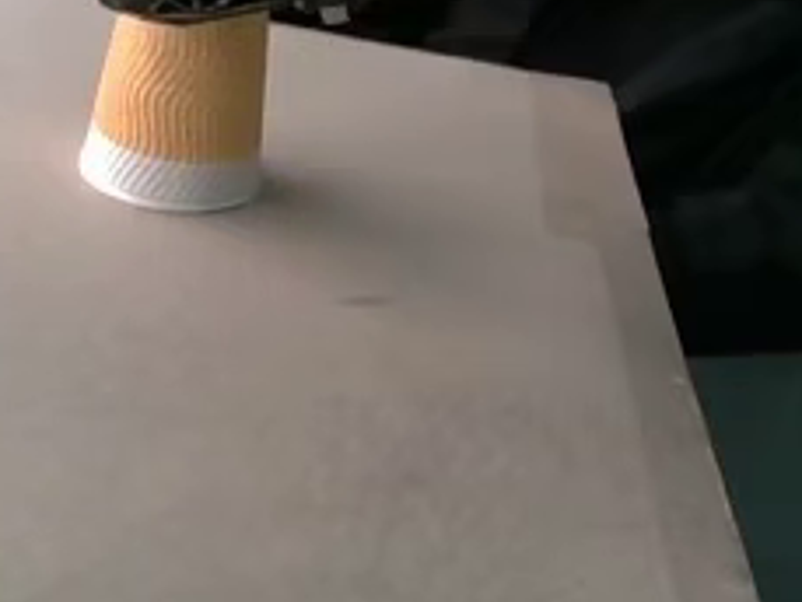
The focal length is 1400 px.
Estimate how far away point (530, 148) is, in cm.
61.1
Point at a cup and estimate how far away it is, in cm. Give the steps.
Pixel: (176, 131)
Edges: (167, 207), (177, 26)
Size in the image = √((177 − 167)² + (207 − 26)²) = 181 px
Real size ≈ 6.3 cm
Depth = focal length × real size ÷ size in the image = 1400 × 6.3 ÷ 181 = 48.7 cm
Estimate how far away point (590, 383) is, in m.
0.423
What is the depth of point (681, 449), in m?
0.397
